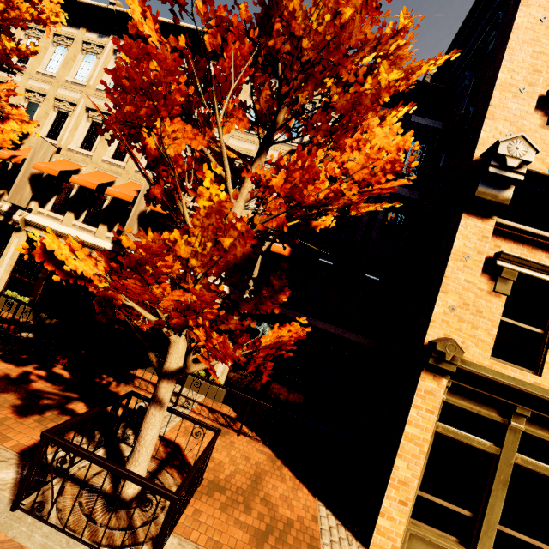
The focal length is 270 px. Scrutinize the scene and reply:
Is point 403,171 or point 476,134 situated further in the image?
point 403,171

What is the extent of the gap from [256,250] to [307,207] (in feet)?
6.00

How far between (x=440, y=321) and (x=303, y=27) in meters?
5.63

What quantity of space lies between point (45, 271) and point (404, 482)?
45.5 feet

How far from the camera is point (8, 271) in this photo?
11.3m

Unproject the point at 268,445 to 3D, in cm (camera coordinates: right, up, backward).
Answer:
(-18, -477, -766)

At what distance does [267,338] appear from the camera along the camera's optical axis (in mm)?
4305

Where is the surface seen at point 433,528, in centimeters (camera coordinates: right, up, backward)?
(312, -499, -539)

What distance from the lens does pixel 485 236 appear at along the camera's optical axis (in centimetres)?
581

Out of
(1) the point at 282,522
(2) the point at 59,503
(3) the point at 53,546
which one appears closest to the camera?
(3) the point at 53,546

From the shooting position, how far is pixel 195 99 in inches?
170

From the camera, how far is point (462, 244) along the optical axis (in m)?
5.82

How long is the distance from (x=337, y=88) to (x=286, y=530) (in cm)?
742

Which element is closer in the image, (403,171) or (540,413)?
(540,413)

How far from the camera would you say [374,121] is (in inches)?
200

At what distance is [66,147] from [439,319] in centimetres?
1532

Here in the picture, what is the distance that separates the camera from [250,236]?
3600 mm

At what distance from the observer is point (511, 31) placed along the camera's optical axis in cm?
631

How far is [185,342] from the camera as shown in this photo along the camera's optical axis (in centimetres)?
462

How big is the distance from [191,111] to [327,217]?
11.2 ft

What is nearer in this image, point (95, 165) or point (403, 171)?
point (403, 171)

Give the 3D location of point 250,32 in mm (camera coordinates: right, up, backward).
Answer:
(-312, 3209, -3635)

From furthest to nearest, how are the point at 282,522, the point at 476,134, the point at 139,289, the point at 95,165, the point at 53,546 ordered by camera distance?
the point at 95,165, the point at 476,134, the point at 282,522, the point at 53,546, the point at 139,289
